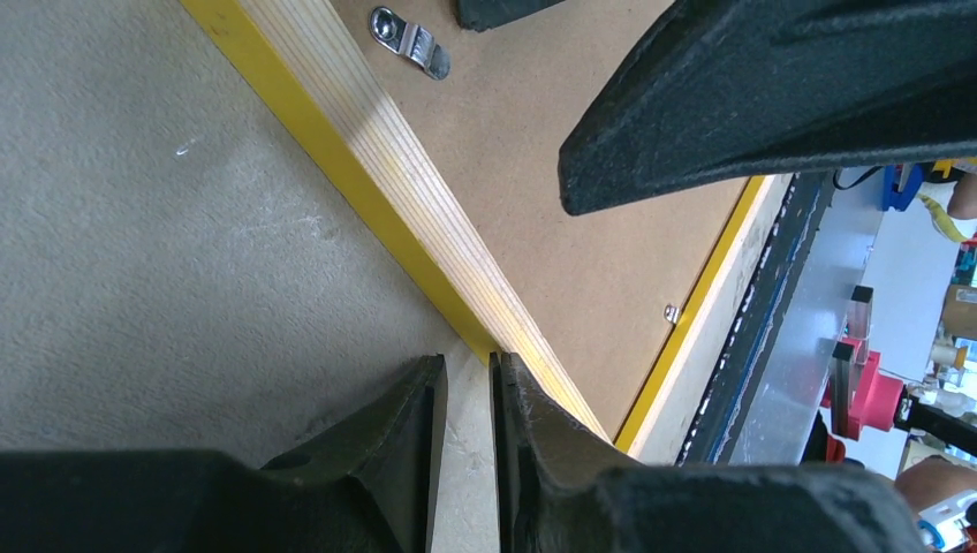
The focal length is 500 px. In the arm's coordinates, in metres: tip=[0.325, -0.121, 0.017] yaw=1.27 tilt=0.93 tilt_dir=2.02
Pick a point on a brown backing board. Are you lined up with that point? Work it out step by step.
Brown backing board: at (598, 267)
Where the gripper would land if it went straight down: (449, 355)
Error right in the picture ≈ 0.074 m
Error up in the picture ≈ 0.018 m
Picture right, in the arm's axes = (cos(yaw), sin(yaw)) = (cos(1.27), sin(1.27)) = (0.296, 0.955)
Picture up, in the arm's axes = (-sin(yaw), cos(yaw)) = (-0.955, 0.296)
Move = error right × picture right + error up × picture up = 0.074 × (0.296, 0.955) + 0.018 × (-0.955, 0.296) = (0.005, 0.076) m
New position = tip + move = (0.325, -0.121) + (0.005, 0.076) = (0.330, -0.045) m
Length of the move = √(0.005² + 0.076²) = 0.076 m
Lined up (within 0.02 m)? 0.076 ≥ 0.02, so no
